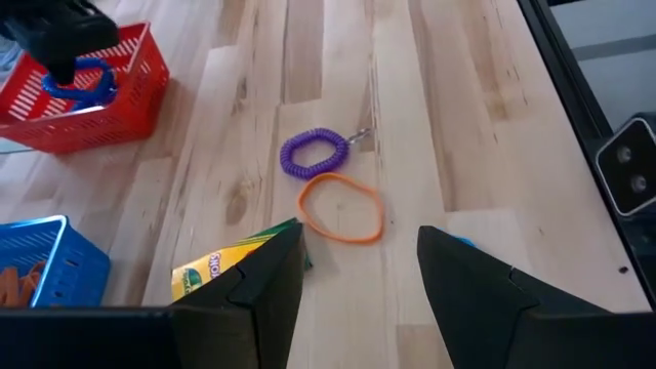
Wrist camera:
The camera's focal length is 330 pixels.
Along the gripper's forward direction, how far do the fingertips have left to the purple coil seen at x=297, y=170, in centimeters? Along the tool axis, the purple coil seen at x=297, y=170 sits beyond the tool tip by 15.2 cm.
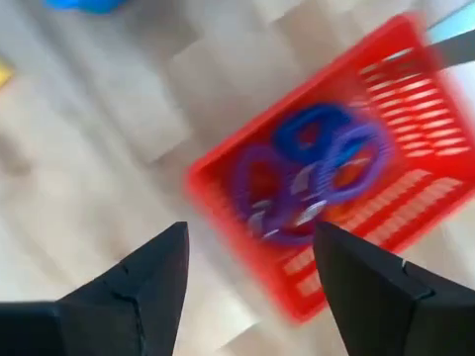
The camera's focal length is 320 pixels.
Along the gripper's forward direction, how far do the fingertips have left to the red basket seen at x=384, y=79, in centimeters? Along the tool axis, the red basket seen at x=384, y=79 sits beyond the tool tip by 12.4 cm.
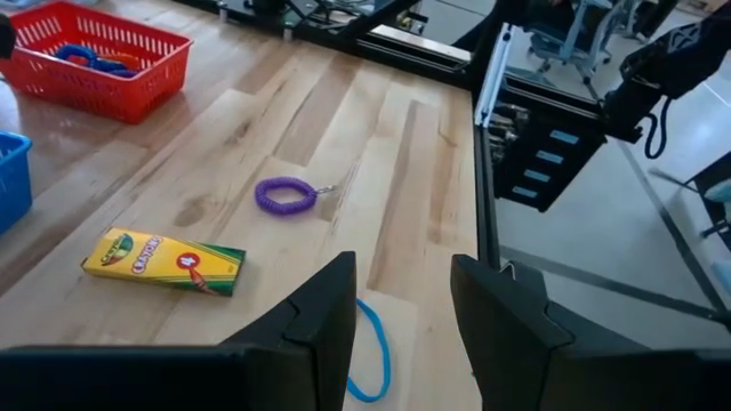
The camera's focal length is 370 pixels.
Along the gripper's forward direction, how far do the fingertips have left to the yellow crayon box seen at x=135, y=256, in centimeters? Along the tool axis, the yellow crayon box seen at x=135, y=256 sits beyond the tool tip by 13.0 cm.
